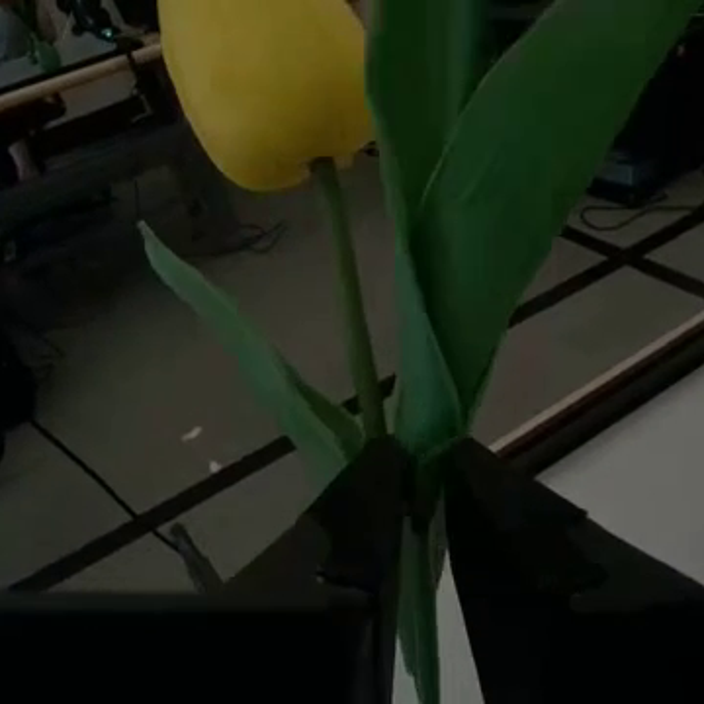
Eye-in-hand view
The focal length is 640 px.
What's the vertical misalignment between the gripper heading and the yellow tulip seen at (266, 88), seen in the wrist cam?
Estimate: 6.2 centimeters up.
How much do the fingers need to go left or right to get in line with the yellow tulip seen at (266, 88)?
Maybe 2.8 centimeters to the left.
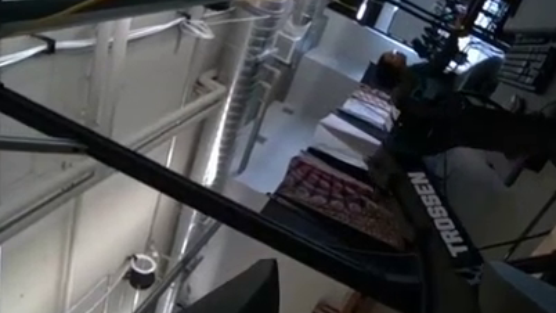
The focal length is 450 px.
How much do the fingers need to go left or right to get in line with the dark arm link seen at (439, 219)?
Maybe 7.3 centimeters to the right.
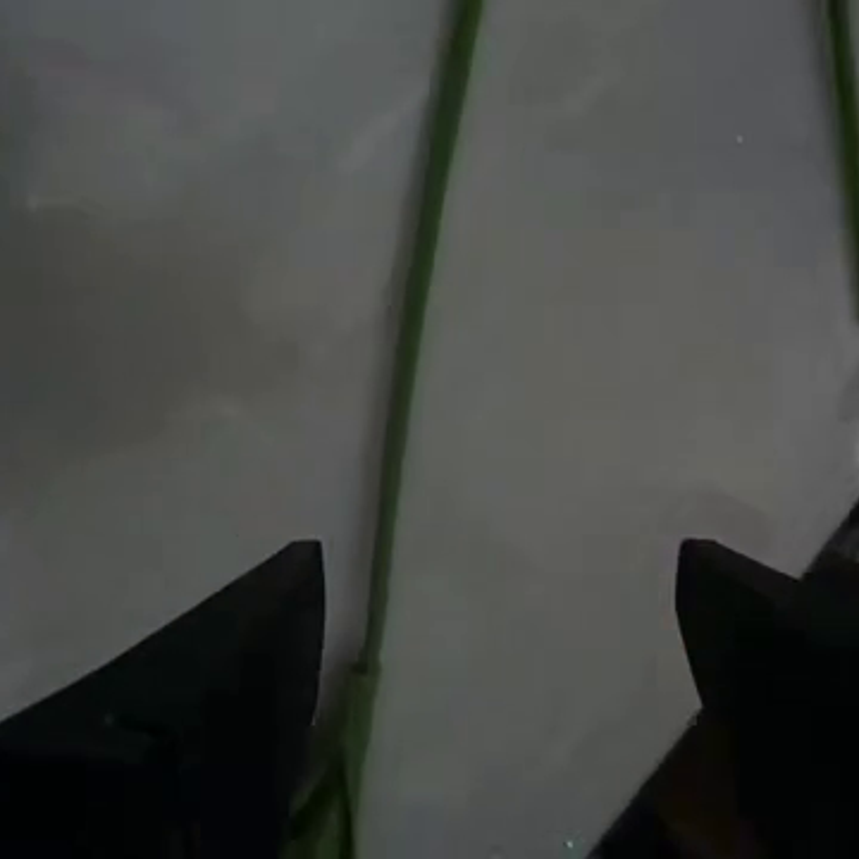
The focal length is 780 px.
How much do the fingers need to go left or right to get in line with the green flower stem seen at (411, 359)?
Maybe 1.5 centimeters to the left.
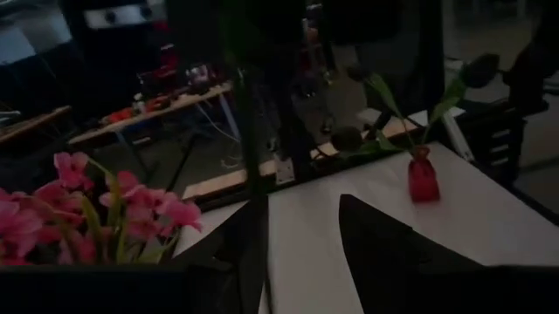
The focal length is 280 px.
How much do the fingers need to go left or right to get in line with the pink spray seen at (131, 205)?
Maybe 12.5 centimeters to the left.
